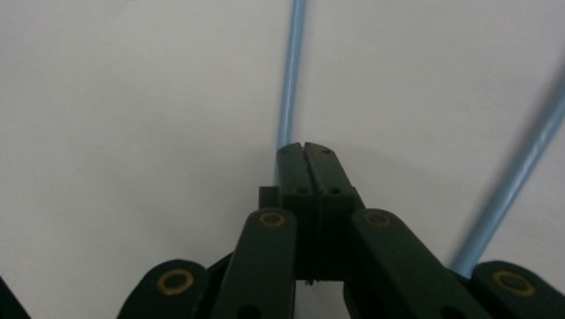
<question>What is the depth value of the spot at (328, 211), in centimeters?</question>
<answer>Approximately 7.5 centimeters</answer>
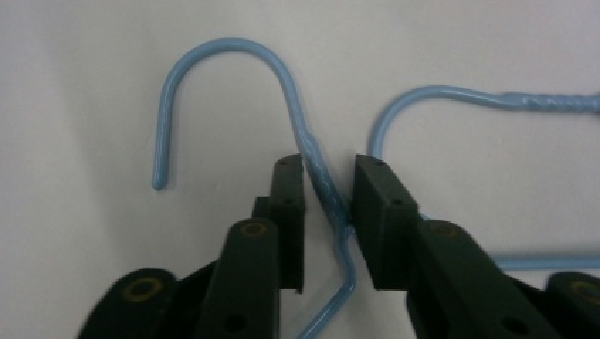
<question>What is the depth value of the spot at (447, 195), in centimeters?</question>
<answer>Approximately 11.0 centimeters</answer>
